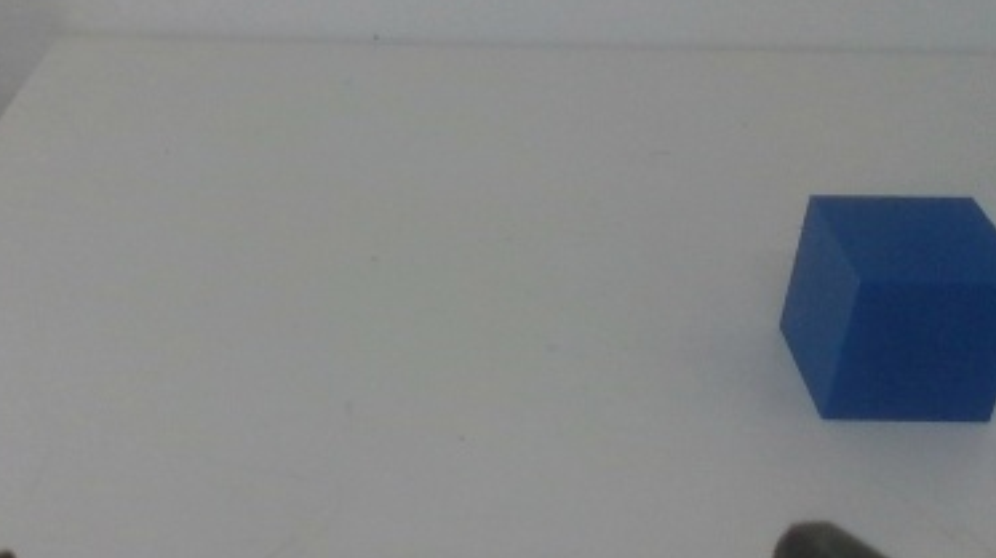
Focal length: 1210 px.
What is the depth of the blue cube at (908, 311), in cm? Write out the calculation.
True size ~ 6.7 cm
Edge pixels: (906, 420), (911, 198)
Apparent size = sqrt((911 - 906)**2 + (420 - 198)**2) = 222 px
Depth = focal length * true size / apparent size = 1210 * 6.7 / 222 = 36.5 cm
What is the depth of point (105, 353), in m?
0.396
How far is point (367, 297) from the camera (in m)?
0.424
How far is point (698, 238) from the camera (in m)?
0.457
